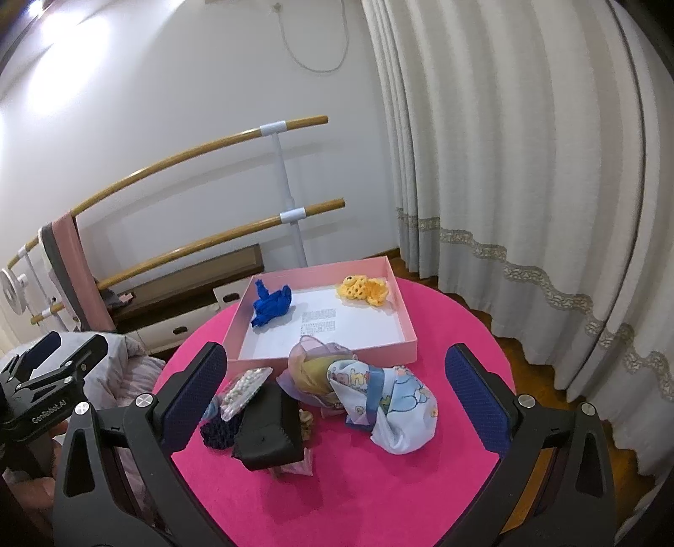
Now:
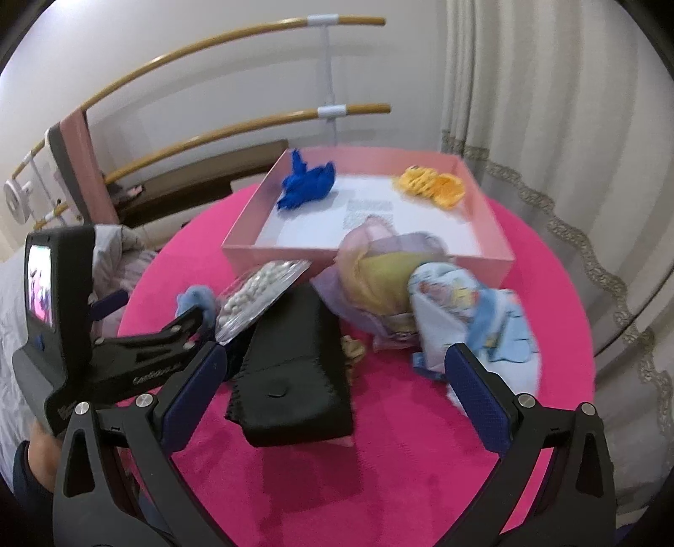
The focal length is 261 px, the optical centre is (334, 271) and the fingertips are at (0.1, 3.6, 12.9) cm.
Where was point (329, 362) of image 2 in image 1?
[287, 424]
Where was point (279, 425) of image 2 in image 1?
[260, 456]
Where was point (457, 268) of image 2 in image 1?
[355, 361]
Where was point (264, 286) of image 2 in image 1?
[247, 385]
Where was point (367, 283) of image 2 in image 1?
[307, 377]
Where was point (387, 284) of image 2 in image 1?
[318, 376]
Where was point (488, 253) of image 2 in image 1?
[406, 335]
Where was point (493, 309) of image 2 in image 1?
[383, 381]
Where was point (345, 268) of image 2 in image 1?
[293, 369]
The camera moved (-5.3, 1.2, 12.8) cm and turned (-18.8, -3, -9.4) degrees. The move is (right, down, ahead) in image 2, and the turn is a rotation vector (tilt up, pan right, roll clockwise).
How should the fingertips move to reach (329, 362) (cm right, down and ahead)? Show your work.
Same point in image 1: (287, 424)
Lens distortion: too large to triangulate
Estimated depth: about 15.6 cm
Right of the camera: about -0.3 cm
Down from the camera: about 5.7 cm
Offset = (right, down, depth) - fingertips = (-0.3, 5.7, 15.6) - (0.1, 3.6, 12.9) = (-0.4, 2.1, 2.7) cm
Would the fingertips close on that exact spot? no
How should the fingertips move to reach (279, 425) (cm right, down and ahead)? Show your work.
Same point in image 1: (260, 456)
Lens distortion: too large to triangulate
Estimated depth: about 11.5 cm
Right of the camera: about -2.9 cm
Down from the camera: about 7.9 cm
Offset = (right, down, depth) - fingertips = (-2.9, 7.9, 11.5) - (0.1, 3.6, 12.9) = (-3.0, 4.3, -1.4) cm
Would the fingertips close on that exact spot? no
